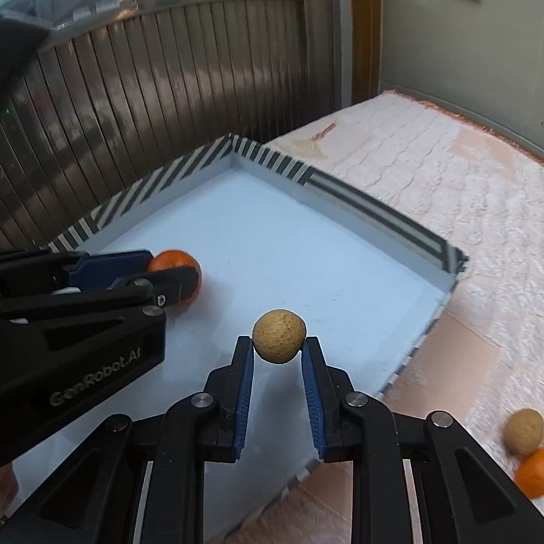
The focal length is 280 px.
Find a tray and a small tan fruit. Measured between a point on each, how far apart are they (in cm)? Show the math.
Tray: at (275, 233), depth: about 20.3 cm
Small tan fruit: at (278, 332), depth: about 11.7 cm
Gap in the image plane: about 5.4 cm
Depth gap = 20.3 - 11.7 = 8.6 cm
Straight-line distance = sqrt(gap in the image plane^2 + depth gap^2) = sqrt(5.4^2 + 8.6^2) = 10.2 cm
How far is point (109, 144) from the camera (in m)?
0.287
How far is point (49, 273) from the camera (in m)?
0.111
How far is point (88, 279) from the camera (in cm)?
12.3
